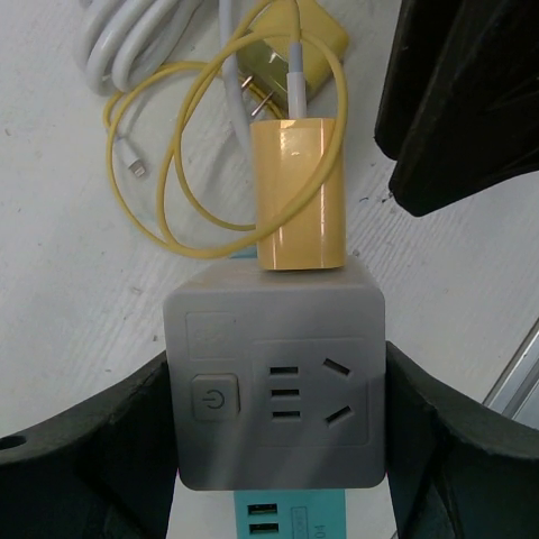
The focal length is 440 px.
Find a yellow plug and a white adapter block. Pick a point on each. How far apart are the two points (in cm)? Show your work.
Yellow plug: at (264, 58), depth ≈ 20.7 cm
White adapter block: at (276, 353), depth ≈ 11.6 cm
Difference in the image plane ≈ 12.4 cm
Depth difference = 20.7 - 11.6 = 9.1 cm
Distance = √(difference in the image plane² + depth difference²) = √(12.4² + 9.1²) = 15.4 cm
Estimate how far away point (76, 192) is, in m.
0.235
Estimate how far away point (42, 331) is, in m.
0.243
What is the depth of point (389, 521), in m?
0.271
